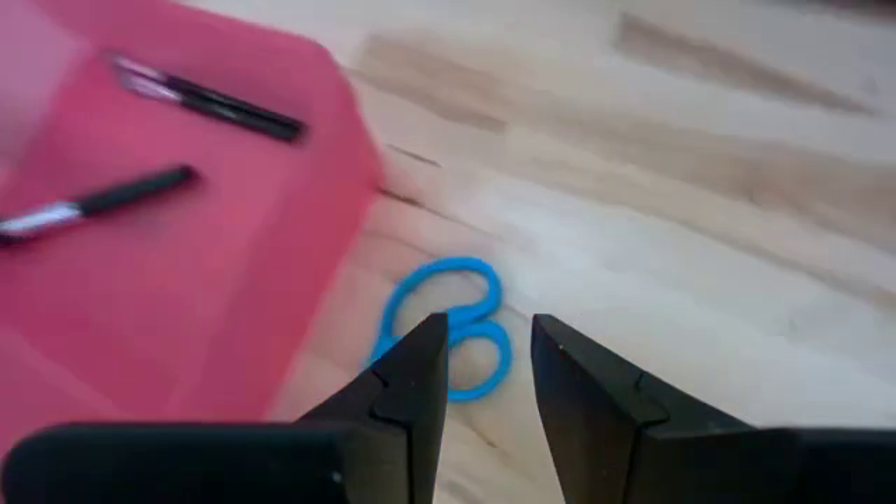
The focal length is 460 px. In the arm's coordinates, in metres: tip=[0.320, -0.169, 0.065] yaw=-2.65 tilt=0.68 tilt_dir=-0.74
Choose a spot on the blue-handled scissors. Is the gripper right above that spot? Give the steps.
Blue-handled scissors: pixel (471, 324)
Where the gripper would land: (525, 351)
Error right in the picture ~ -0.022 m
Error up in the picture ~ 0.010 m
Picture right, in the arm's axes = (cos(yaw), sin(yaw)) = (cos(-2.65), sin(-2.65)) = (-0.882, -0.472)
Picture up, in the arm's axes = (-sin(yaw), cos(yaw)) = (0.472, -0.882)
Move = error right * picture right + error up * picture up = -0.022 * (-0.882, -0.472) + 0.010 * (0.472, -0.882) = (0.024, 0.002) m
New position = tip + move = (0.320, -0.169) + (0.024, 0.002) = (0.344, -0.167) m
Distance to move = sqrt(0.024**2 + 0.002**2) = 0.024 m
Lined up (within 0.02 m)? 0.024 >= 0.02, so no
